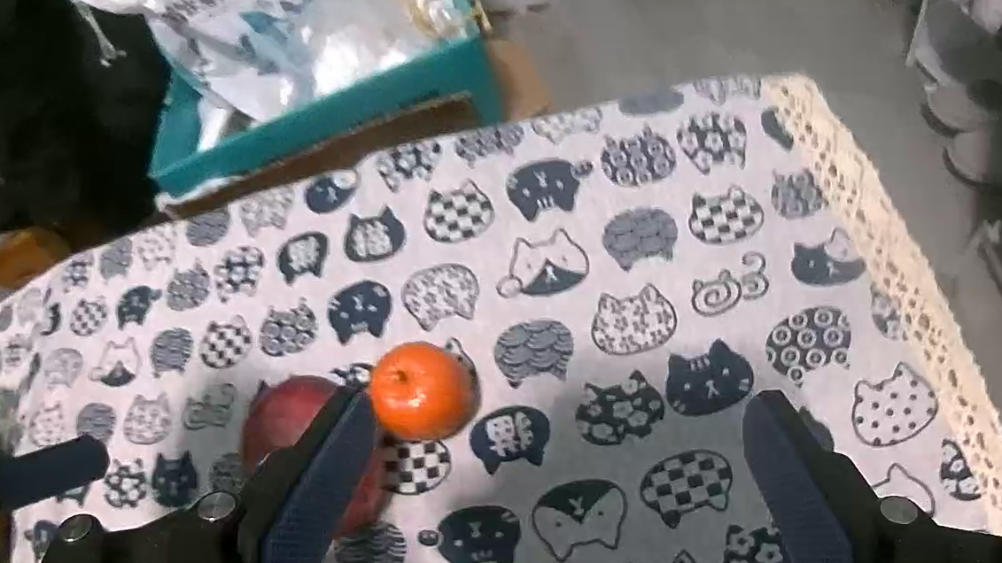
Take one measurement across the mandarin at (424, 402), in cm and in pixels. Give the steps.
True size ~ 4.5 cm
Endpoints: (416, 342), (430, 440)
Size in pixels = sqrt((430 - 416)**2 + (440 - 342)**2) = 99 px
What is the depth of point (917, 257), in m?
0.238
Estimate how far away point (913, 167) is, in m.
0.755
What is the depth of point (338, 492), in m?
0.090
